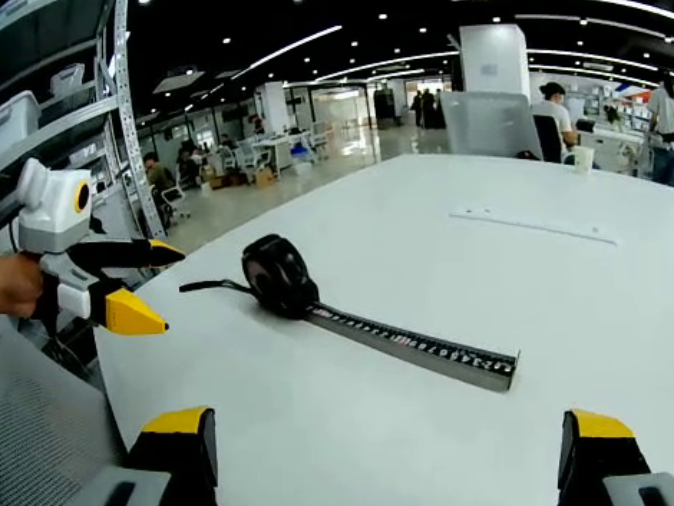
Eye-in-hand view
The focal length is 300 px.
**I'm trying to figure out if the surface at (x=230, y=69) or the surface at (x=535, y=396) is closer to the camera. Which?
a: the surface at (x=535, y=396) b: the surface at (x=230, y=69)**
a

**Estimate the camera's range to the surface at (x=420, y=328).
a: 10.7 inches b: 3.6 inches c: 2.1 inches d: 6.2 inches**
a

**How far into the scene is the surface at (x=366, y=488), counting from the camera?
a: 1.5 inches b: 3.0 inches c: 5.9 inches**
c

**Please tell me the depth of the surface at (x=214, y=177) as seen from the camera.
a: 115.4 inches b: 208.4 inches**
b

